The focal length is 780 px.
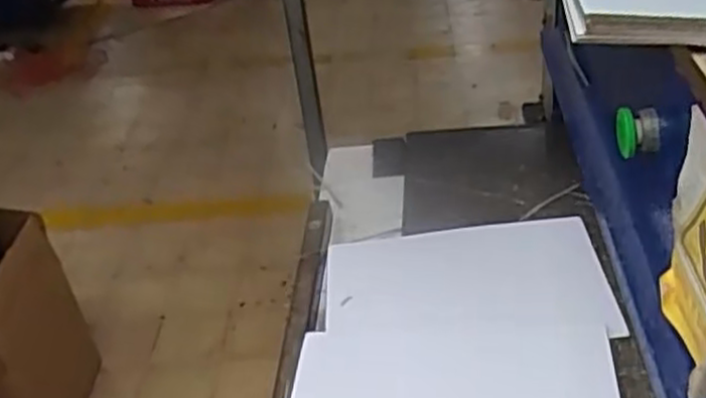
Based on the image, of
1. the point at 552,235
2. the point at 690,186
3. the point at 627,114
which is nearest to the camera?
the point at 690,186

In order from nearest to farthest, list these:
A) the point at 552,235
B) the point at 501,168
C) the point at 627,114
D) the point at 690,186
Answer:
the point at 690,186 < the point at 627,114 < the point at 552,235 < the point at 501,168

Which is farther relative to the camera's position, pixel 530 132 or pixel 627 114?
pixel 530 132

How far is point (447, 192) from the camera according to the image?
1.002 m

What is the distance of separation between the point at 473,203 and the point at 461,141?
0.173 metres

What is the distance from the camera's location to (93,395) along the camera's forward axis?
2.121m

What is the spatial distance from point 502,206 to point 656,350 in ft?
1.354

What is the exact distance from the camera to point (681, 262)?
55.1 centimetres

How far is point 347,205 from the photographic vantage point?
102.2cm

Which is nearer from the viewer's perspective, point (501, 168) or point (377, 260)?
point (377, 260)

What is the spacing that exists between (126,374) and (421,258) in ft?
4.840

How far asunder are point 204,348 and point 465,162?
1.323m

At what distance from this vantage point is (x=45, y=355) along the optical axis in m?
1.964

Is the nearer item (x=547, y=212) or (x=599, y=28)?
(x=599, y=28)

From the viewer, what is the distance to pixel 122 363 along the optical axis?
2.170 meters

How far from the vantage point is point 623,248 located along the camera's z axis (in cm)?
66.8

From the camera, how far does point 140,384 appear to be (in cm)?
211.4

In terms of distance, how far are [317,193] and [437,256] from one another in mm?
232

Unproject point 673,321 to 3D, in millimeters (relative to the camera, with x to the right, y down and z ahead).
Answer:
(234, 90, 547)

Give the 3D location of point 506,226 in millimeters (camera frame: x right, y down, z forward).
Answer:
(183, 32, 910)

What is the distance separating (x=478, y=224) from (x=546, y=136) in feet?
0.726

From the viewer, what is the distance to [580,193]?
0.919m

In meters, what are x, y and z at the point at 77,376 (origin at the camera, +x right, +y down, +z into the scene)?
(-0.691, 0.449, 2.083)
